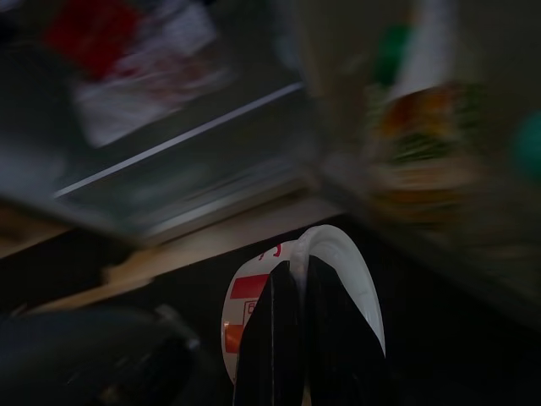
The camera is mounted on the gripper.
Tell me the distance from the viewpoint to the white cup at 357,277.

About 149 mm.

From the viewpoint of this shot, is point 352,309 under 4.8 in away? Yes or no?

Yes.

